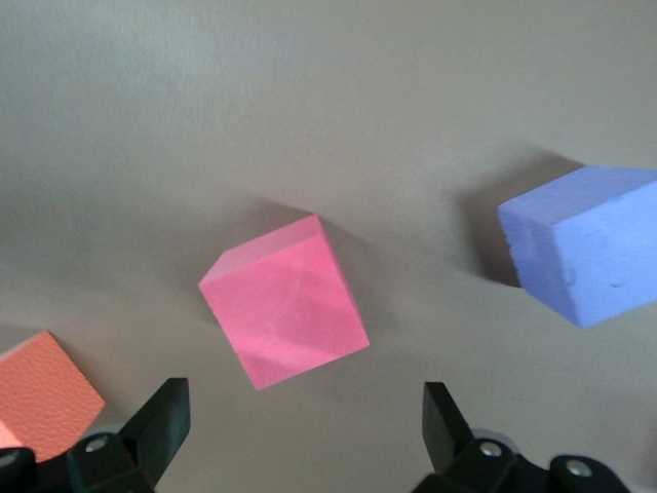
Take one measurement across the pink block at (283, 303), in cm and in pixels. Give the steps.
True size ≈ 6.0 cm
Edges: (223, 329), (343, 278)
Size in the image = √((343 − 223)² + (329 − 278)²) = 130 px
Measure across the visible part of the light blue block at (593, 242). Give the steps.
True size ≈ 8.2 cm
Edges: (570, 174), (618, 314)
Size in the image = √((618 − 570)² + (314 − 174)²) = 148 px
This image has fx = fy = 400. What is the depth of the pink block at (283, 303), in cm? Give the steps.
Distance = focal length × true size / size in the image = 400 × 6.0 / 130 = 18.5 cm
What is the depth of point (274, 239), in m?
0.208
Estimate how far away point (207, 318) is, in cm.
24.4
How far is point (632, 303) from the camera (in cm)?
19.3
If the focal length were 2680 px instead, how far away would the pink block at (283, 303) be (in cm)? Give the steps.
Distance = focal length × true size / size in the image = 2680 × 6.0 / 130 = 123.7 cm
